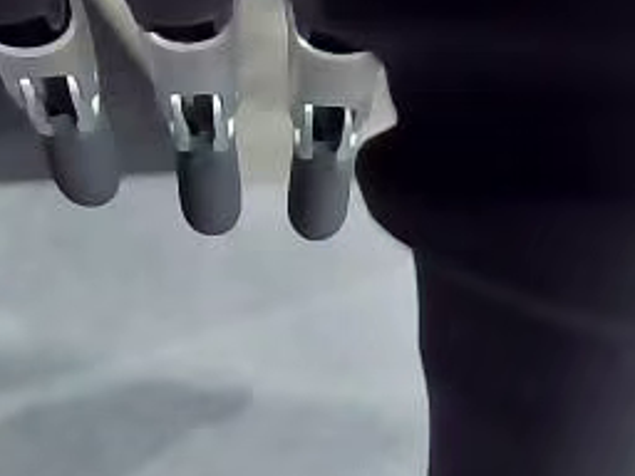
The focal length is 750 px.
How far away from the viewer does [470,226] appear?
6.2 centimetres

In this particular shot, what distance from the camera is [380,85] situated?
0.146 metres

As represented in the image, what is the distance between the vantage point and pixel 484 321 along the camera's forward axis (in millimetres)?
65

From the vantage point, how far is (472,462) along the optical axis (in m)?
0.072

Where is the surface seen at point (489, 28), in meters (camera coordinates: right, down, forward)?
(0.013, -0.016, 0.059)

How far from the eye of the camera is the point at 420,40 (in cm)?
6.5

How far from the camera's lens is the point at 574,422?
6.3 centimetres

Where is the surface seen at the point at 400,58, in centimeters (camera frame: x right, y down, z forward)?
(0.8, -1.6, 6.8)

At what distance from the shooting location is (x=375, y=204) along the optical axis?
7.5cm

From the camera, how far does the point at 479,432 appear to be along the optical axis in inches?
2.76

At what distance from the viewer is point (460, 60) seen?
62mm

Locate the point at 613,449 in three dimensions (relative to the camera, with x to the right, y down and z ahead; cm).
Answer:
(2.6, 1.8, 6.2)

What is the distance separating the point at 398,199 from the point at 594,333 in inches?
0.86
